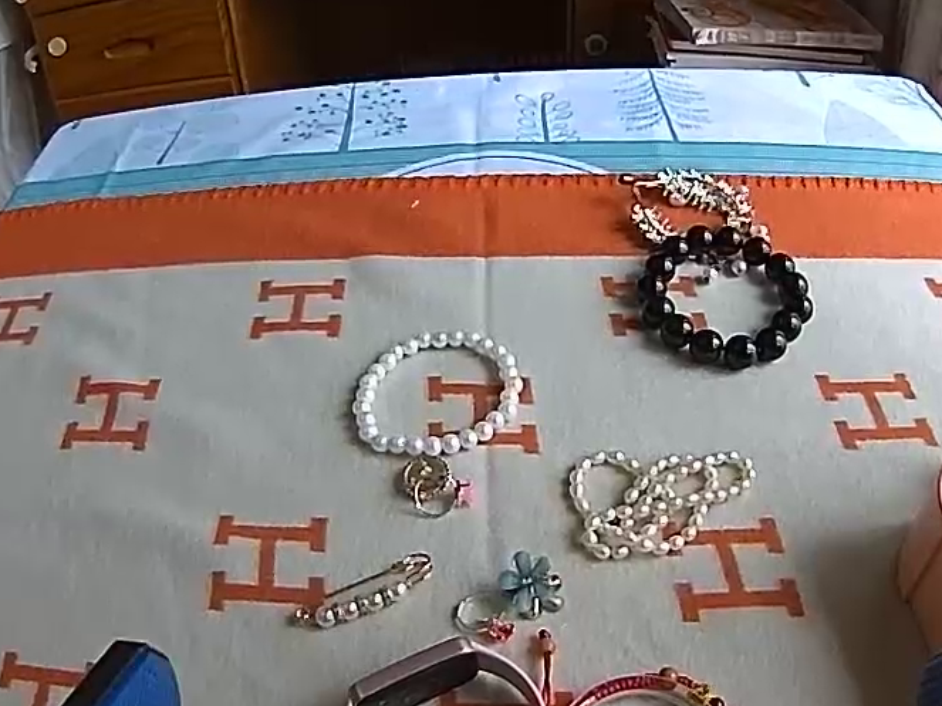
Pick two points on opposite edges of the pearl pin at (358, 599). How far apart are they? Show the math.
Physical size ≈ 5.3 cm
Endpoints: (302, 627), (432, 565)
Size in the image = sqrt((432 - 302)^2 + (627 - 565)^2) = 144 px
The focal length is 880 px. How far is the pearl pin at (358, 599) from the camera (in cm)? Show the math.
Depth = focal length * physical size / size in the image = 880 * 5.3 / 144 = 32.4 cm
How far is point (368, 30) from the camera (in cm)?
134.0
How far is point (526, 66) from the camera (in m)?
1.34
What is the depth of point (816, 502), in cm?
33.3
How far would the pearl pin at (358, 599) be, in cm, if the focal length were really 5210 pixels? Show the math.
Depth = focal length * physical size / size in the image = 5210 * 5.3 / 144 = 191.8 cm
